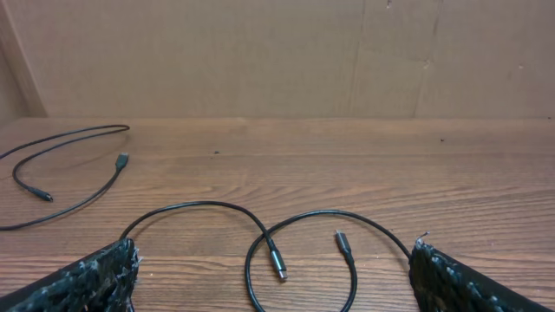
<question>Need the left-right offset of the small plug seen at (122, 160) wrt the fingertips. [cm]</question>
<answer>25.0 centimetres left</answer>
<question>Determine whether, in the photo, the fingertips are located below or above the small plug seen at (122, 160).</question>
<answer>below</answer>
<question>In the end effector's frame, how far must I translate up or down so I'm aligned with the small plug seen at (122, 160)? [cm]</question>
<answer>13.2 centimetres down</answer>
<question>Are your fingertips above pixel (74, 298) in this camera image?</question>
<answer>yes</answer>
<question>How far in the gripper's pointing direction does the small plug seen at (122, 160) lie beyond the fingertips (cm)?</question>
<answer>32.9 centimetres</answer>
